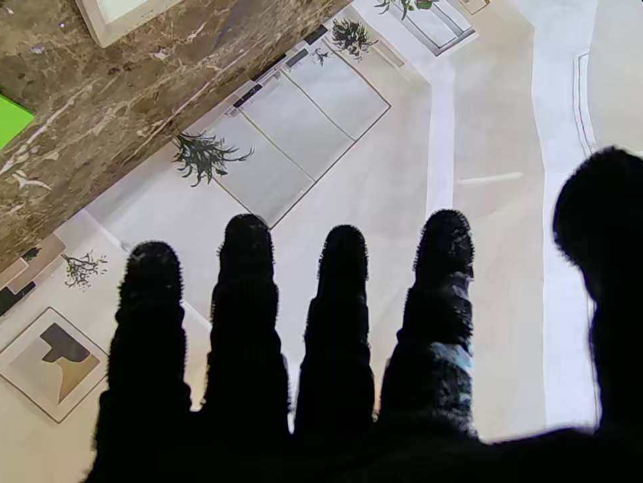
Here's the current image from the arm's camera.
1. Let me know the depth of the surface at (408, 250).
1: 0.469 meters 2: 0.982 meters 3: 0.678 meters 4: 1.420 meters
3
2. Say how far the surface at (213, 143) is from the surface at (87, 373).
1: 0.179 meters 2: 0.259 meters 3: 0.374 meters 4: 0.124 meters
3
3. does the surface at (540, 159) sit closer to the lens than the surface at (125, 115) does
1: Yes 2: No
2
